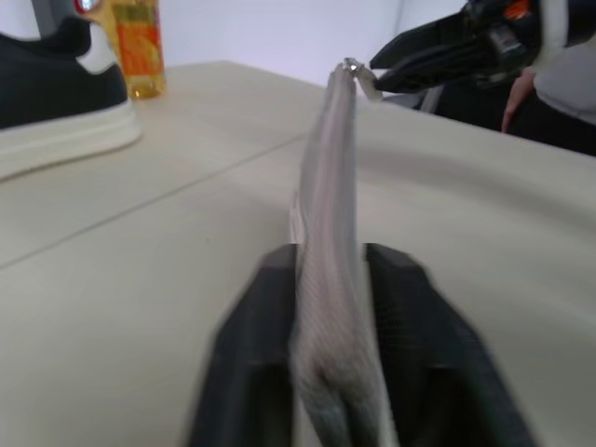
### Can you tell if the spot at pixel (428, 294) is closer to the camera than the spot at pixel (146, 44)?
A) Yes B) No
A

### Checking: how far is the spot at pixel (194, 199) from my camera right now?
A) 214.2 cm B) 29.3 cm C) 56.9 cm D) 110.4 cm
B

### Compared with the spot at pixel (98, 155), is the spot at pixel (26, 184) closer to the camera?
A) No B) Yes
B

